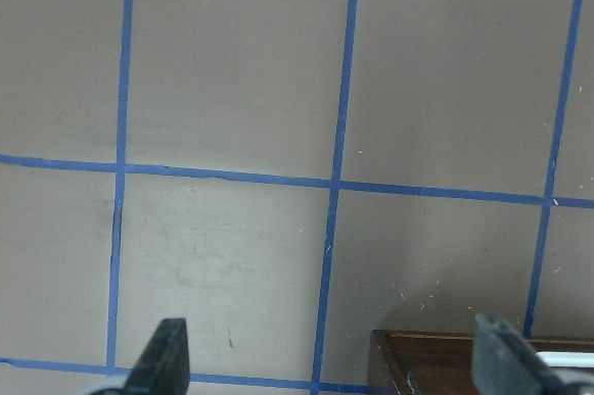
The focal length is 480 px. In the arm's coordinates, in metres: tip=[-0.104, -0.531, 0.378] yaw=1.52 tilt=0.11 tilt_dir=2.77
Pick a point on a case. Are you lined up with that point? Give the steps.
Case: at (452, 392)
Spot straight below the gripper: (302, 206)
Offset right in the picture ≈ 0.121 m
Offset up in the picture ≈ -0.145 m
Picture right, in the arm's axes = (cos(yaw), sin(yaw)) = (cos(1.52), sin(1.52)) = (0.051, 0.999)
Picture up, in the arm's axes = (-sin(yaw), cos(yaw)) = (-0.999, 0.051)
Move = offset right × picture right + offset up × picture up = 0.121 × (0.051, 0.999) + (-0.145) × (-0.999, 0.051) = (0.151, 0.113) m
Goal = tip + move = (-0.104, -0.531) + (0.151, 0.113) = (0.047, -0.418) m
Distance to move = √(0.151² + 0.113²) = 0.189 m
Lined up (within 0.02 m)? 0.189 ≥ 0.02, so no
